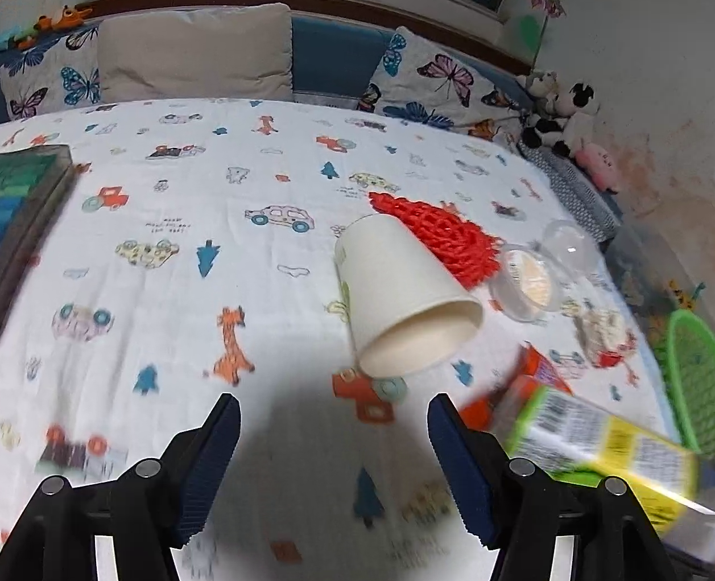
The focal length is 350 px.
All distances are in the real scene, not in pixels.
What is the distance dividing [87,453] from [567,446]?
0.245m

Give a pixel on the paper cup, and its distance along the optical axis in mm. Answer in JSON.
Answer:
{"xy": [404, 298], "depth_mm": 167}

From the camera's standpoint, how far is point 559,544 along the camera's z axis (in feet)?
0.514

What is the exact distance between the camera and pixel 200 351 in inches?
7.25

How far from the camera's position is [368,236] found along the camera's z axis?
20.6cm

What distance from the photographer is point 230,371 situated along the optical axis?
182mm

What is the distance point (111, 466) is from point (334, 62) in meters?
1.182

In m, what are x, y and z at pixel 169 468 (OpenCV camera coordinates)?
(-0.045, 0.043, 0.069)

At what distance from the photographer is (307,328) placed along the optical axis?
213 millimetres

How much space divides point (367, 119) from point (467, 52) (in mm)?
1248

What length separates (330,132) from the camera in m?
0.390

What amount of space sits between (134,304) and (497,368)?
25.1cm

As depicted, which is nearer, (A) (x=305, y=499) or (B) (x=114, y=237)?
(A) (x=305, y=499)

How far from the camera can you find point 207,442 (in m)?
0.081

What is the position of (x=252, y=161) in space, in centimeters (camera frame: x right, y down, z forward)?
(-9.9, -12.5, 31.1)

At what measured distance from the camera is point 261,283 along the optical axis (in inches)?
8.85

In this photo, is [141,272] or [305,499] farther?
[141,272]

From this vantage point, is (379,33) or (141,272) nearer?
(141,272)
